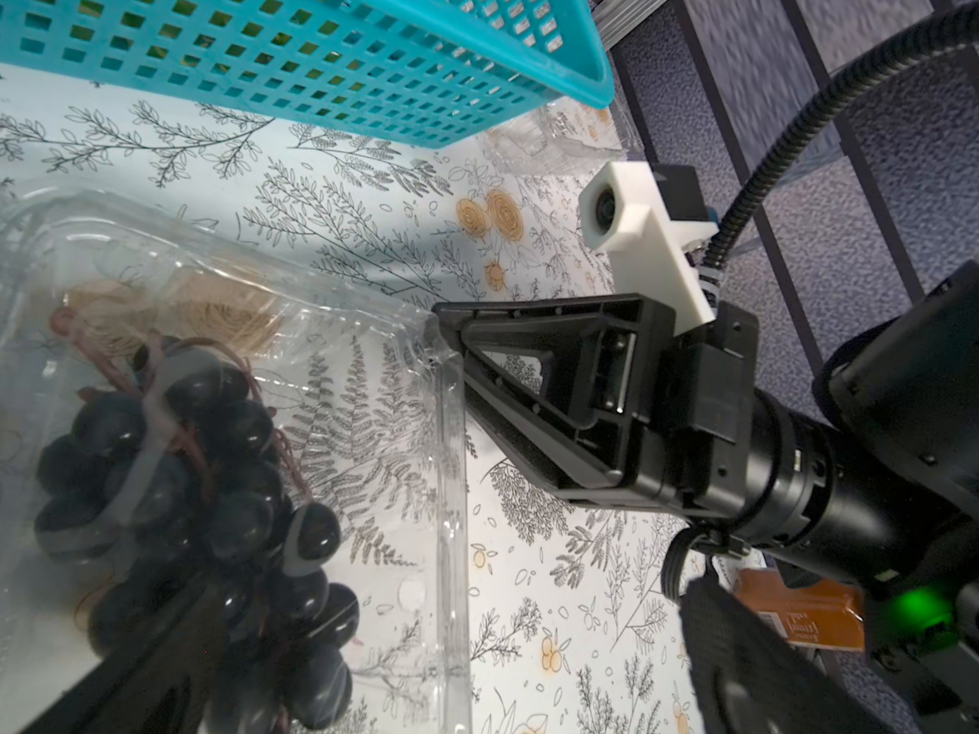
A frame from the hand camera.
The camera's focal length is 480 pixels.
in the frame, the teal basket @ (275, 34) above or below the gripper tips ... above
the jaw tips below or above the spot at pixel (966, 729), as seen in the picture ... above
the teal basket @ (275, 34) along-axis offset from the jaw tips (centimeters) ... 12.8
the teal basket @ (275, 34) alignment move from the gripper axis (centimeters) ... left 5.8 and up 9.9
